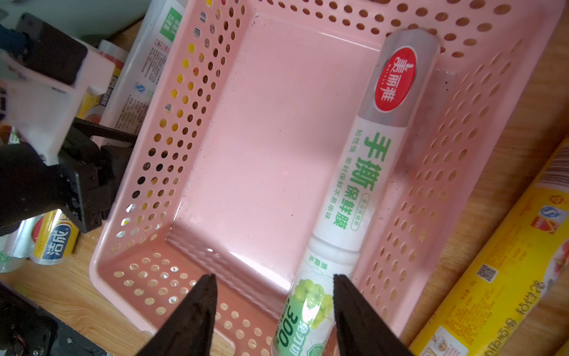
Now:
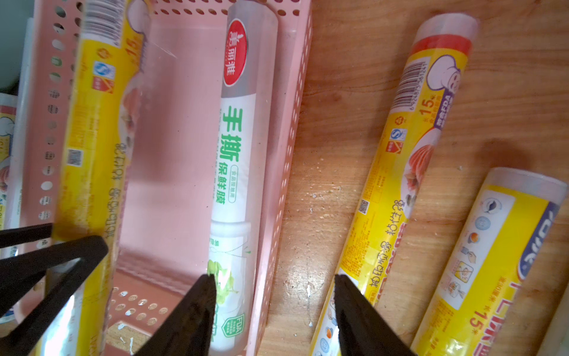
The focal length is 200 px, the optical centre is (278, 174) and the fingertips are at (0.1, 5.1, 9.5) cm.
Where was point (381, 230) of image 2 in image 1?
[510, 306]
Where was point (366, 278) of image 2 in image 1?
[479, 350]
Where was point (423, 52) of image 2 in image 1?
out of view
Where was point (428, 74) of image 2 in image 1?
out of view
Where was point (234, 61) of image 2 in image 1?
[395, 89]
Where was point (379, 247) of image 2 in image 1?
[503, 323]
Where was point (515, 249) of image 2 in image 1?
out of view
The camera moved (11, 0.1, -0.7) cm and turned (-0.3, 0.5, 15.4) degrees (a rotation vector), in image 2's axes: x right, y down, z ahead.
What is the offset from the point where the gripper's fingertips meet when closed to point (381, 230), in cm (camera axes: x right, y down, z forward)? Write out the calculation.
In image 1: (510, 306)
Lens distortion: small
With the camera's turn undone = (510, 306) rotated by (0.3, -0.5, -15.4) degrees = (531, 238)
Disparity in x = 531 − 381 = 150 px
Pixels from centre = 531 − 278 = 253 px
Depth = (focal length × move right − pixels from centre × move ahead) ÷ disparity = (200 × 11 − 253 × (-0.7)) ÷ 150 = (2200 − (-177.1)) ÷ 150 = 2377.1 ÷ 150 = 15.8 cm
Right of the camera ≈ 8.1 cm
Down from the camera ≈ 4.2 cm
Offset = (right, down, depth) − fingertips = (8.1, 4.2, 15.8) − (0.1, 5.1, 9.5) = (8.0, -0.9, 6.3) cm
Between the fingers? no
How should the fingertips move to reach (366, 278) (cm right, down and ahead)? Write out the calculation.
In image 1: (479, 350)
Lens distortion: small
With the camera's turn undone = (479, 350) rotated by (0.3, -0.5, -15.4) degrees = (513, 288)
Disparity in x = 513 − 366 = 147 px
Pixels from centre = 513 − 278 = 235 px
Depth = (focal length × move right − pixels from centre × move ahead) ÷ disparity = (200 × 11 − 235 × (-0.7)) ÷ 147 = (2200 − (-164.5)) ÷ 147 = 2364.5 ÷ 147 = 16.1 cm
Right of the camera ≈ 7.1 cm
Down from the camera ≈ 7.9 cm
Offset = (right, down, depth) − fingertips = (7.1, 7.9, 16.1) − (0.1, 5.1, 9.5) = (7.0, 2.8, 6.6) cm
Between the fingers? no
